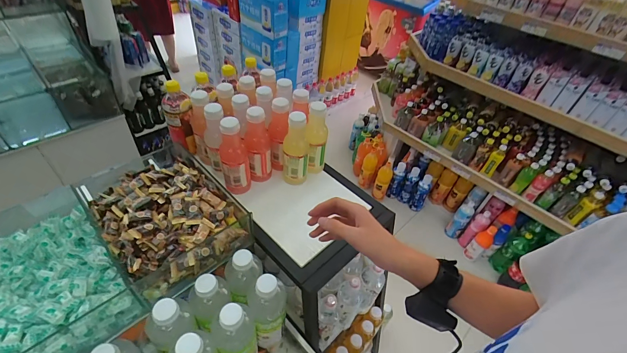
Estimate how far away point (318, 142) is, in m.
0.75
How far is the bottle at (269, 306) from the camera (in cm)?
64.1
